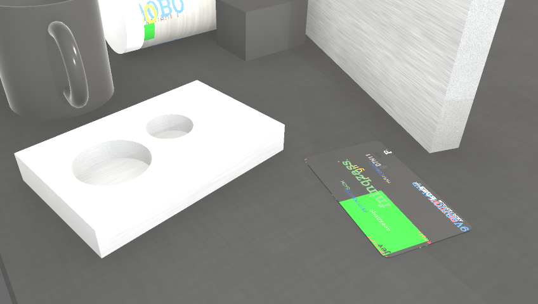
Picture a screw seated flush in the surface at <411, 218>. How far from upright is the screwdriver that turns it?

0°

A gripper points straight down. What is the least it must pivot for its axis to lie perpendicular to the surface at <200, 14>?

85°

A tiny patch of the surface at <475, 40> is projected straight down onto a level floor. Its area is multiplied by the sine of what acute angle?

0°

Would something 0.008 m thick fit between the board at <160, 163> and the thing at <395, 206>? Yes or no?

yes

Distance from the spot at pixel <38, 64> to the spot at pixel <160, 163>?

0.112 m

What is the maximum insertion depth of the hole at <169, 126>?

0.012 m

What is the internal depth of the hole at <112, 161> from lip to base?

0.012 m

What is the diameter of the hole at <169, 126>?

0.027 m

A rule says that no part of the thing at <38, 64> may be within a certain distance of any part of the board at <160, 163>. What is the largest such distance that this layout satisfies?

0.015 m

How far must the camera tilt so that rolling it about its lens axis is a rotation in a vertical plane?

35°

